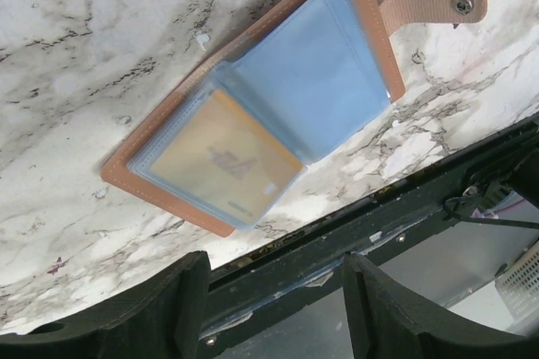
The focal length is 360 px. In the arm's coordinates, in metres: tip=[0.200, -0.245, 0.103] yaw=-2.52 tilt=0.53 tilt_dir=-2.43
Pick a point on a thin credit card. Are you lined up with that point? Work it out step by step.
Thin credit card: at (221, 162)
Spot straight below the gripper: (205, 159)
Gap right in the image ≈ 0.008 m
Gap up in the image ≈ -0.006 m
Image right, in the arm's axes = (cos(yaw), sin(yaw)) = (cos(-2.52), sin(-2.52)) = (-0.813, -0.582)
Image up, in the arm's axes = (-sin(yaw), cos(yaw)) = (0.582, -0.813)
Move = gap right * image right + gap up * image up = 0.008 * (-0.813, -0.582) + (-0.006) * (0.582, -0.813) = (-0.010, 0.000) m
Target = tip + move = (0.200, -0.245) + (-0.010, 0.000) = (0.190, -0.245) m
Distance to move = sqrt((-0.010)^2 + 0.000^2) = 0.010 m
Lined up (within 0.02 m)? 0.010 < 0.02, so yes
